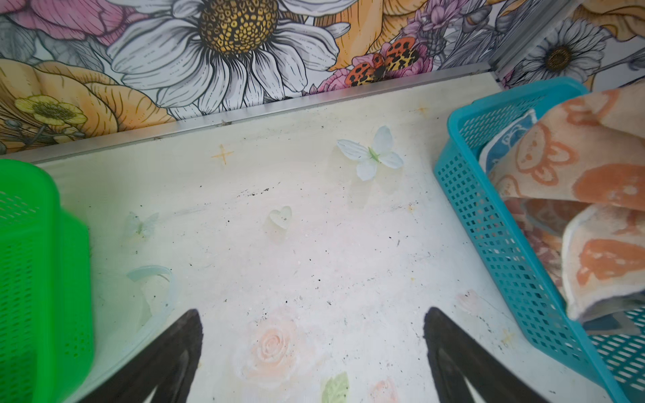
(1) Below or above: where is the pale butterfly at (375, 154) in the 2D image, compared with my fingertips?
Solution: Above
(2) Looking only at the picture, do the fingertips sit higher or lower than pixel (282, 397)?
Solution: Higher
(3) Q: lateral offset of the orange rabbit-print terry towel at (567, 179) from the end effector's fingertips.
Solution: Right by 260 millimetres
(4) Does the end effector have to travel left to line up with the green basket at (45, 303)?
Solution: Yep
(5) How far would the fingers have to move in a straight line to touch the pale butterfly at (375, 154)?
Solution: 339 millimetres
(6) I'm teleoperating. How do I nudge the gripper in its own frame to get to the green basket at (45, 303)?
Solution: Left by 229 millimetres; down by 78 millimetres; forward by 76 millimetres
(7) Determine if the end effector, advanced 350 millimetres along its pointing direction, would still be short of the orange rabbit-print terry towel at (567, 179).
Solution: Nope
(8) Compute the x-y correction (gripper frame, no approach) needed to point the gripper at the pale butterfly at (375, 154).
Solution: Right by 110 millimetres; down by 32 millimetres
